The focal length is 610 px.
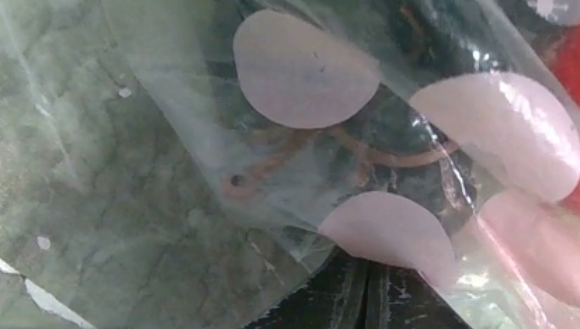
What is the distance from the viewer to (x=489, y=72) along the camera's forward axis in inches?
4.05

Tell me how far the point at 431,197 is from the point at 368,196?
0.013m

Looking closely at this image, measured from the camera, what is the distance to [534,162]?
10.8 centimetres

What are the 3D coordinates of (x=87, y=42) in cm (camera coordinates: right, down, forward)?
(-4.3, -2.6, 14.0)

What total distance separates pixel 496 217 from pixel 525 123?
0.024 metres

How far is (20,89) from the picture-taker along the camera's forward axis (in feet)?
0.451

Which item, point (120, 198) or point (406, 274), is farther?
point (120, 198)

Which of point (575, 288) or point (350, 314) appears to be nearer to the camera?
point (350, 314)

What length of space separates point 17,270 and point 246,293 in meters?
0.049

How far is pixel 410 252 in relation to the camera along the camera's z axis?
0.115 m

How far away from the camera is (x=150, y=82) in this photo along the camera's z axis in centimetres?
14.2

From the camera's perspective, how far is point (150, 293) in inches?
5.83

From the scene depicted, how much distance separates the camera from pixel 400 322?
8.2 cm

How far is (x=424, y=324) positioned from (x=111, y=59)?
9.4 cm

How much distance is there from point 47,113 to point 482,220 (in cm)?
9.4

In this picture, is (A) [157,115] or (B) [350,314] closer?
(B) [350,314]

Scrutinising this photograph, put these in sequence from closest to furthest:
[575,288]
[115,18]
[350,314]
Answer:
[350,314], [575,288], [115,18]

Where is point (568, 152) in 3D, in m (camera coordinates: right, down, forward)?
(0.052, -0.002, 0.106)

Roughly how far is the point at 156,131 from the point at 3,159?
0.030m

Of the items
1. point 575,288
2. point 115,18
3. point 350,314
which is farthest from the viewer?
point 115,18

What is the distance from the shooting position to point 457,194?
11.9 centimetres

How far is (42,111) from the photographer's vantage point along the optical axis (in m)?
0.139

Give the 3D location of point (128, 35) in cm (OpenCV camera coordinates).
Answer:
(-3.4, -2.8, 14.1)
